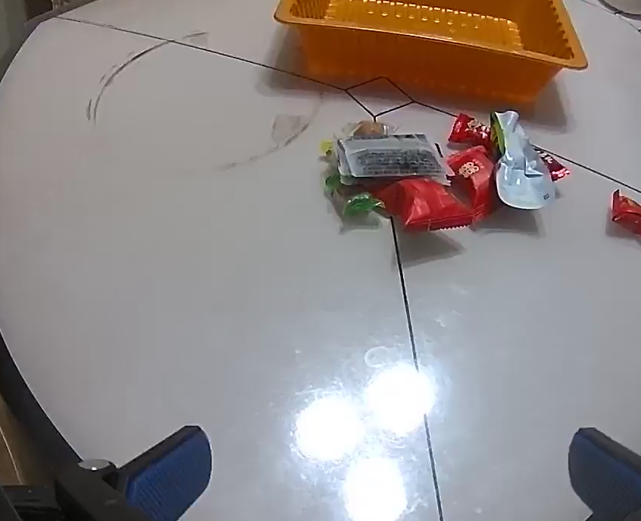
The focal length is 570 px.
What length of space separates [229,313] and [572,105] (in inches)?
15.19

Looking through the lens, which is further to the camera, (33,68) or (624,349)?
(33,68)

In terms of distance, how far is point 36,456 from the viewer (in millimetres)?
296

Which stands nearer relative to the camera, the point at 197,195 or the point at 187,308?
the point at 187,308

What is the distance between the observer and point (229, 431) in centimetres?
31.1

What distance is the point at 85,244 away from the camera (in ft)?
1.273

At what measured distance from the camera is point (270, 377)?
0.332 meters

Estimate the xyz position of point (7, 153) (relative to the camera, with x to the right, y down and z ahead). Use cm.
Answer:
(-28.4, -9.8, 44.8)

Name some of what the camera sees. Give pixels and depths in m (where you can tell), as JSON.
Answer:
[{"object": "empty orange tray", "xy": [322, 14]}, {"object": "dark printed packet", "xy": [394, 155], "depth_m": 0.399}, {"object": "silver pouch", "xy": [523, 168], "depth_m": 0.397}]

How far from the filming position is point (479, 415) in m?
0.318

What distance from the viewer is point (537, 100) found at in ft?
1.654

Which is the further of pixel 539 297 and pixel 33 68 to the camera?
pixel 33 68

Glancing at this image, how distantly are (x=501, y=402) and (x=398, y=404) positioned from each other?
6.4cm

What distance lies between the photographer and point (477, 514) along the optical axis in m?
0.282

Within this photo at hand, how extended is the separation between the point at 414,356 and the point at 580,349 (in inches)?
4.51

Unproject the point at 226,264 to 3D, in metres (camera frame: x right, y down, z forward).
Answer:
(-0.063, 0.002, 0.380)

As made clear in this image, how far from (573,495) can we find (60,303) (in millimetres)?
351

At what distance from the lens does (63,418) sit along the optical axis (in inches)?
12.24
